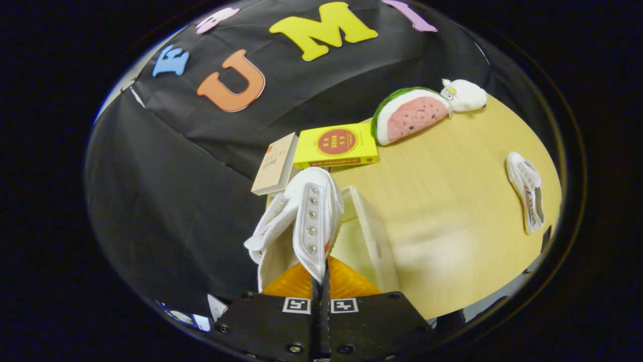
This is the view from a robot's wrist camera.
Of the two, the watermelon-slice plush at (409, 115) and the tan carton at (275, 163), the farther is the tan carton.
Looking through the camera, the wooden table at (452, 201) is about 29.4 centimeters away.
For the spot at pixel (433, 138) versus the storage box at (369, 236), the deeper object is the spot at pixel (433, 138).
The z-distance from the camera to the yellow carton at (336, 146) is 49.8 centimeters.
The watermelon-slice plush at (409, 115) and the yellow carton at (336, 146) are 25.3 centimeters apart.
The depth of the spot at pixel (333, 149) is 49.1 centimeters.
